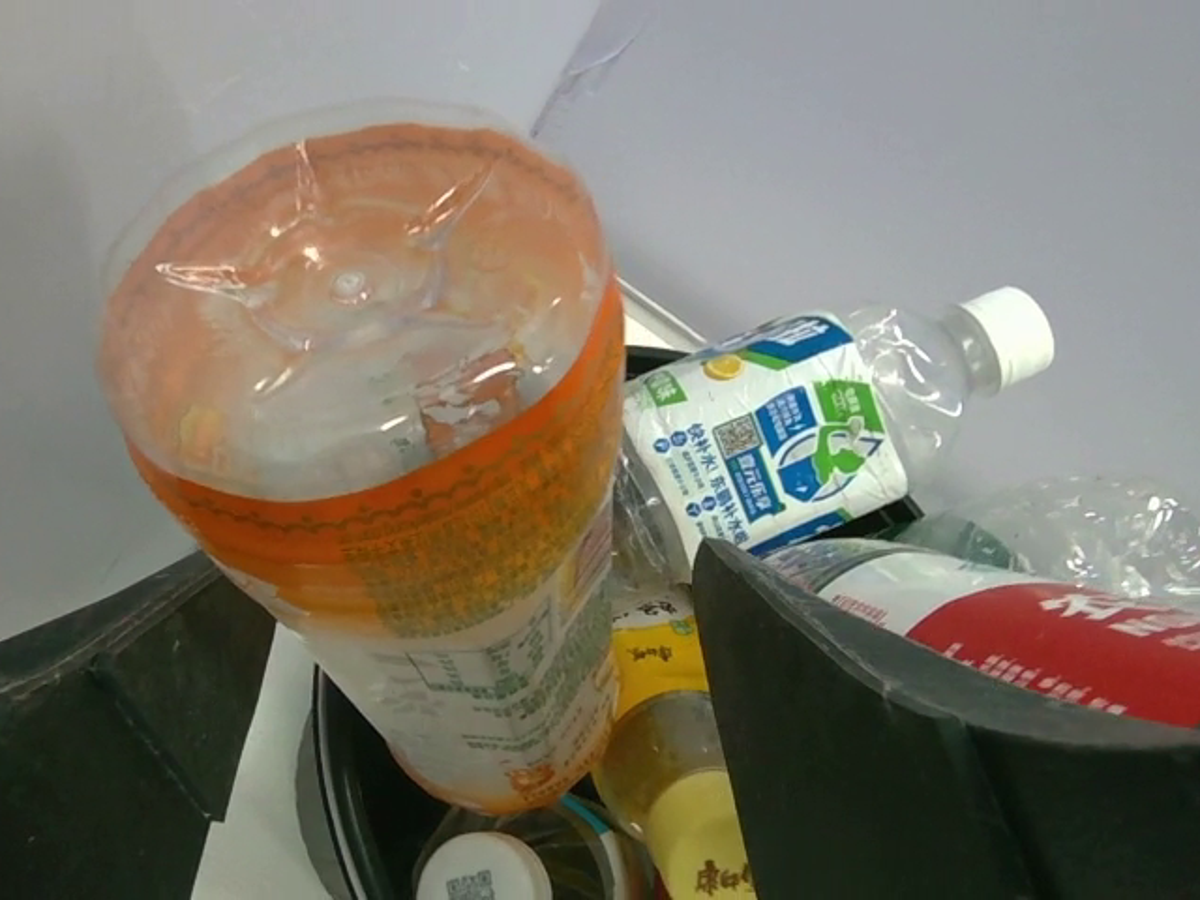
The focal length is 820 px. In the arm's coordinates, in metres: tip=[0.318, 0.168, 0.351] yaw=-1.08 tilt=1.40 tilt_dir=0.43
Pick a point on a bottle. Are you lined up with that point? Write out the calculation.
Bottle: pixel (786, 430)
Spot straight below the gripper: (284, 779)
Offset right in the image ~ 0.091 m
Offset up in the image ~ 0.057 m
Image right, in the arm's axes = (cos(yaw), sin(yaw)) = (cos(-1.08), sin(-1.08)) = (0.471, -0.882)
Image up, in the arm's axes = (-sin(yaw), cos(yaw)) = (0.882, 0.471)
Move = offset right * image right + offset up * image up = 0.091 * (0.471, -0.882) + 0.057 * (0.882, 0.471) = (0.093, -0.053) m
Goal = tip + move = (0.318, 0.168) + (0.093, -0.053) = (0.411, 0.115) m
Length of the move = sqrt(0.093**2 + (-0.053)**2) = 0.107 m
Lined up (within 0.02 m)? 0.107 >= 0.02, so no
